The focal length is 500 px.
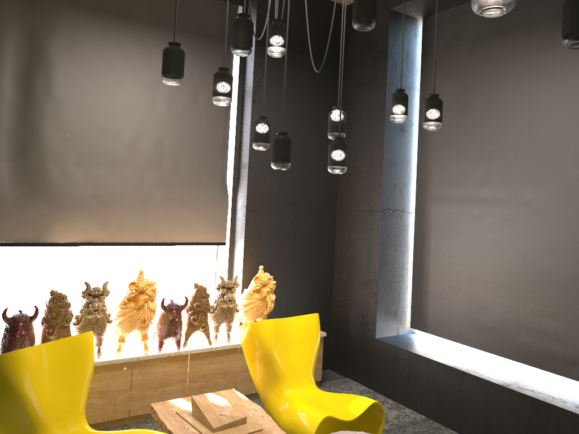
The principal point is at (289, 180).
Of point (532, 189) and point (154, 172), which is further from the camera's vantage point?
point (154, 172)

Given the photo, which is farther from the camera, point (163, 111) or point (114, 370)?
point (163, 111)

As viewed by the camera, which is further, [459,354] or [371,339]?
[371,339]

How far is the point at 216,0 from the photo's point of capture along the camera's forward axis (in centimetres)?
488

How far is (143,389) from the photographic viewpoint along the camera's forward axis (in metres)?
3.85

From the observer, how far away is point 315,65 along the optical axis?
5.26 m

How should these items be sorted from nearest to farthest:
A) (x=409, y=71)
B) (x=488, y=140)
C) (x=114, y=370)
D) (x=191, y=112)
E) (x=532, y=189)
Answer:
1. (x=114, y=370)
2. (x=532, y=189)
3. (x=488, y=140)
4. (x=191, y=112)
5. (x=409, y=71)

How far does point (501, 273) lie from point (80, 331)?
11.0ft

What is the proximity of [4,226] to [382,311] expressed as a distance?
11.1 feet

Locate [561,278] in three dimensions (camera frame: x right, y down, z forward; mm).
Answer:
(2051, 735, 3767)

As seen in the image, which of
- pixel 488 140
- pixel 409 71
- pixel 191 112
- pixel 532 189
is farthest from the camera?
pixel 409 71

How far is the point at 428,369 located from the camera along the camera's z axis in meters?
4.22

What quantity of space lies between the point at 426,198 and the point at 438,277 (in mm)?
767

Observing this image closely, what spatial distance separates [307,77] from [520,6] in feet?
6.74

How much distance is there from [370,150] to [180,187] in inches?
74.7

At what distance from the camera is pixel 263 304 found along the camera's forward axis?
4358mm

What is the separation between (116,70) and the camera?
436 centimetres

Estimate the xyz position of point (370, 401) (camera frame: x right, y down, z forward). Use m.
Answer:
(0.55, 1.50, 3.41)

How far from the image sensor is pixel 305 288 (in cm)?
516

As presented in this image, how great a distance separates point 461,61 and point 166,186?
9.75 feet

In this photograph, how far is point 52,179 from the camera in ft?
13.3

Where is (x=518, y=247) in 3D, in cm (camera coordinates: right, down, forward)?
(187, 54, 407)

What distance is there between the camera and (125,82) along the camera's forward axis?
440 centimetres
